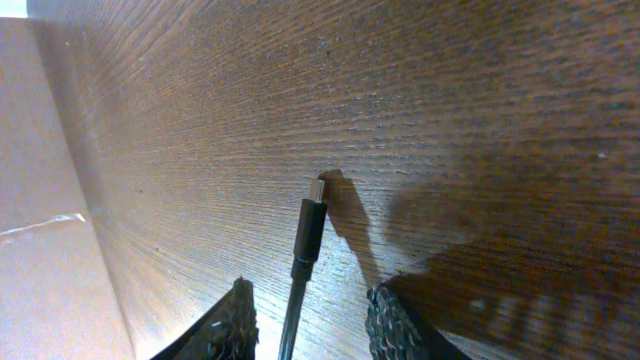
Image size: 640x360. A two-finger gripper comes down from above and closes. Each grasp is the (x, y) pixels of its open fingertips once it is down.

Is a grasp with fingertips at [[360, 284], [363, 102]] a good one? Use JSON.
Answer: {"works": false, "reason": "misses"}

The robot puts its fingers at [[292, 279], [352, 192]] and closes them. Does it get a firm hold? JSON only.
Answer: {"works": false, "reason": "slips"}

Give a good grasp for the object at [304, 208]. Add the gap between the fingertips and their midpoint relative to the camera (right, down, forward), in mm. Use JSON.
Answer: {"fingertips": [[293, 233], [357, 256]], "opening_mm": 30, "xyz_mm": [2, 22, 108]}

